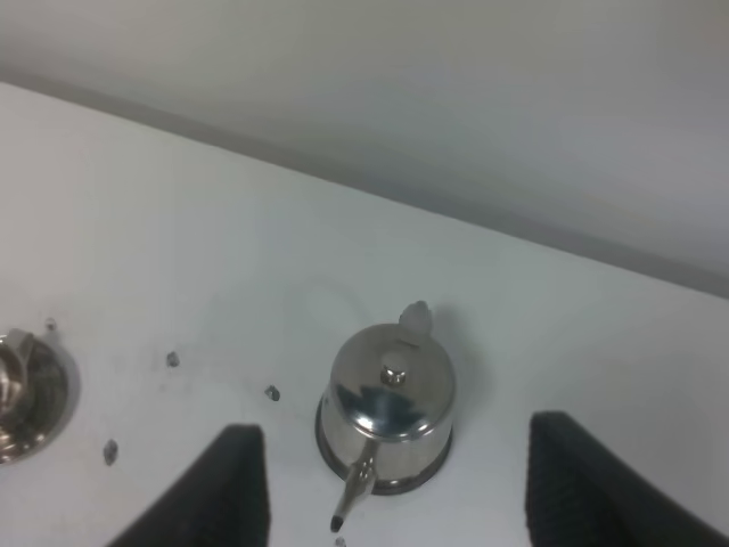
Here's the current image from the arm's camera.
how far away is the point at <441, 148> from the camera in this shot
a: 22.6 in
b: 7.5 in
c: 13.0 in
a
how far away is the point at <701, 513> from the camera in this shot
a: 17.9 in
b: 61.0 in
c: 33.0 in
a
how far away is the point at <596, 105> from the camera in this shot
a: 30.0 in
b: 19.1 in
b
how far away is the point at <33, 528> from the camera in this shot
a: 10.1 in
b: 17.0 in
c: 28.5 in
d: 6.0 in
b
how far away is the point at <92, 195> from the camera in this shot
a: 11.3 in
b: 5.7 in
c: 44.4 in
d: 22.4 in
d
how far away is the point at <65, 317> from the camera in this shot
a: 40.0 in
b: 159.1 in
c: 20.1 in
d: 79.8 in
c
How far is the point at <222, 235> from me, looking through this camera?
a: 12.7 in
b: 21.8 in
b
